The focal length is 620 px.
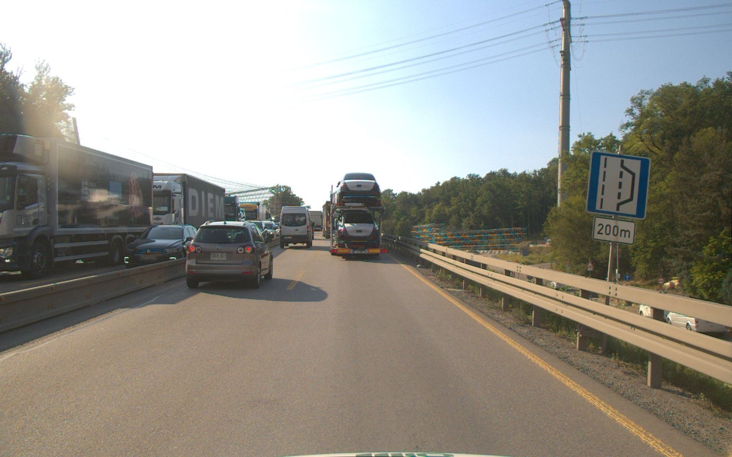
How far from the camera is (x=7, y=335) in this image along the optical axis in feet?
27.3

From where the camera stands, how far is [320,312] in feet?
35.9

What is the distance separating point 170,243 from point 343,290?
28.3 feet

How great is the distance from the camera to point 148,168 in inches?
1012

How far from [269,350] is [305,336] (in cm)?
119

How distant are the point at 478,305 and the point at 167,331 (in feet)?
21.1

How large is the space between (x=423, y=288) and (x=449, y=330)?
6315mm

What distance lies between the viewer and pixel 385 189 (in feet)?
88.2

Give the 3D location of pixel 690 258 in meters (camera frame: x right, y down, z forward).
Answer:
(22.71, 2.25, 43.87)

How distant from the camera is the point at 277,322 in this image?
9918mm

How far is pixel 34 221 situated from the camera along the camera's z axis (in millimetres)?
16667

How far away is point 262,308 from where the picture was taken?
11459 millimetres

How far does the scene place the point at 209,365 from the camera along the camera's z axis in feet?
22.2

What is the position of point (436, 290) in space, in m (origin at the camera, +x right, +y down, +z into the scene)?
(1.59, 1.54, 15.14)

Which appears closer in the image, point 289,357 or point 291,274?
point 289,357

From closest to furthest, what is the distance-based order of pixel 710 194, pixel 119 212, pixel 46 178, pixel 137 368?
pixel 137 368 → pixel 46 178 → pixel 119 212 → pixel 710 194

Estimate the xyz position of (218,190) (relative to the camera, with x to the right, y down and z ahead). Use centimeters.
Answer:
(-1077, -227, 4313)

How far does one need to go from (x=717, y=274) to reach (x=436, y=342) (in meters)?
37.8

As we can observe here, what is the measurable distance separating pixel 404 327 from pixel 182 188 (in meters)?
25.3

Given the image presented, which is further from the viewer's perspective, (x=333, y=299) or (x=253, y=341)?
(x=333, y=299)

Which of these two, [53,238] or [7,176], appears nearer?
[7,176]

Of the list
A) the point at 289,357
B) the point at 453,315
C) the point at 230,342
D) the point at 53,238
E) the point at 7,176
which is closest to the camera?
the point at 289,357

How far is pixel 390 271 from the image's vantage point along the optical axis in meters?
20.9
